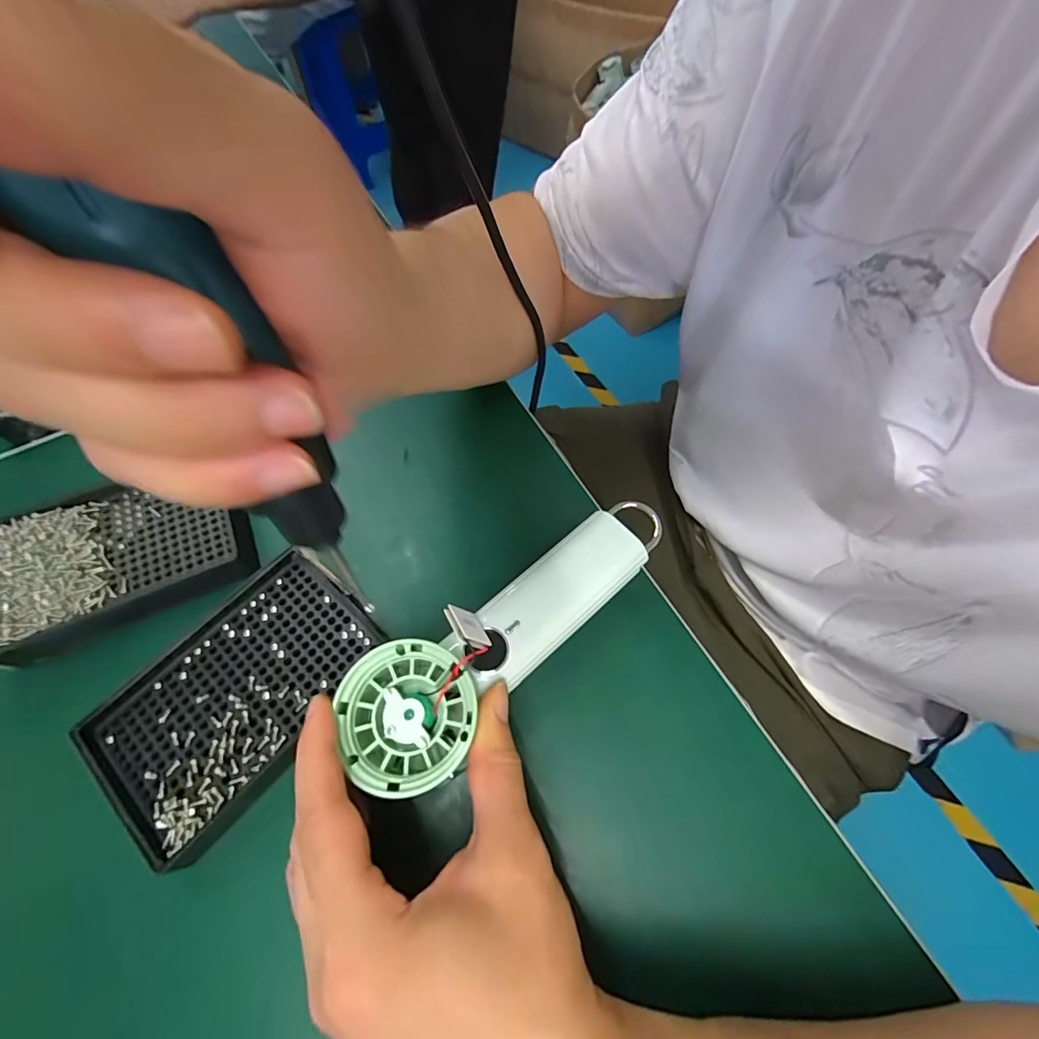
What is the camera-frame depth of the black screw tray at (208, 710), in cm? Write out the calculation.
Opposite edges: (114, 808), (360, 601)
True size across the line of sight ≈ 16.9 cm
Size in pixels = √((360 − 114)² + (808 − 601)²) = 322 px
Focal length ≈ 460 px
Depth = focal length × true size ÷ size in pixels = 460 × 16.9 ÷ 322 = 24.1 cm
